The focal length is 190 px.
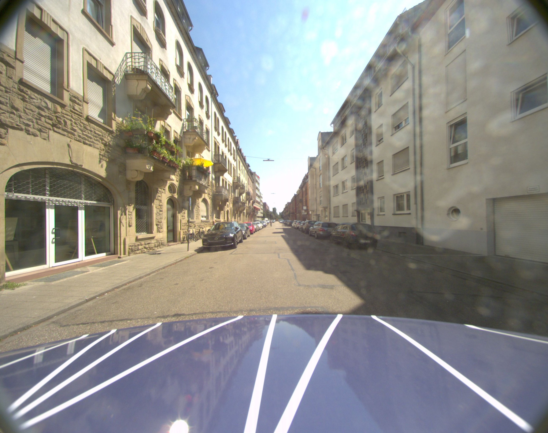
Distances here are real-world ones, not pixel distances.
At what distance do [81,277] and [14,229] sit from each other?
220 centimetres

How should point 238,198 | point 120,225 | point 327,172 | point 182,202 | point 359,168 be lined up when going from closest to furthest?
point 120,225, point 182,202, point 359,168, point 327,172, point 238,198

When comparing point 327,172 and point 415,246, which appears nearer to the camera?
point 415,246

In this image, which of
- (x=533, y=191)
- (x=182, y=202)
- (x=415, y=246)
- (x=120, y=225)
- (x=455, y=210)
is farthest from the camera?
(x=182, y=202)

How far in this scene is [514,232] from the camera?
7.06 metres

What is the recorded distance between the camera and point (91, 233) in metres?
7.82

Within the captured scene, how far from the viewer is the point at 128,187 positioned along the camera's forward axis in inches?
341

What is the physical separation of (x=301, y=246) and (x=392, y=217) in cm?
707

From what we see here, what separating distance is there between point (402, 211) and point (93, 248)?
17548mm

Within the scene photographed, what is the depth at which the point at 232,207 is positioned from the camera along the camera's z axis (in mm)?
31347

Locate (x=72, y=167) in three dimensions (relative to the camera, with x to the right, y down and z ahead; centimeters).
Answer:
(-657, -165, 623)

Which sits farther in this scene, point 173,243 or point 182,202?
point 182,202

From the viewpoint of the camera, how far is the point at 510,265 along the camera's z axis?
670 cm

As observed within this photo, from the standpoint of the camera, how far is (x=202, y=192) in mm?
16032

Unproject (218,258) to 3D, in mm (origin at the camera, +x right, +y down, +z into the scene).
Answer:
(-2716, 1884, 9153)

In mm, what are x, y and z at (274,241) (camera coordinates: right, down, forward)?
(-26, 1746, 14391)

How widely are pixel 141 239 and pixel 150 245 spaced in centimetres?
89

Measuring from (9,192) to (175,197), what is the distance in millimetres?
8063

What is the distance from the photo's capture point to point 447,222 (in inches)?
370

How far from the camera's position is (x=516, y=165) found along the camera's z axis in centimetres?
669

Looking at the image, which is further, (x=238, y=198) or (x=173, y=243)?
(x=238, y=198)

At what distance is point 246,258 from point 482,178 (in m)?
10.3

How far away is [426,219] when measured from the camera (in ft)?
34.9
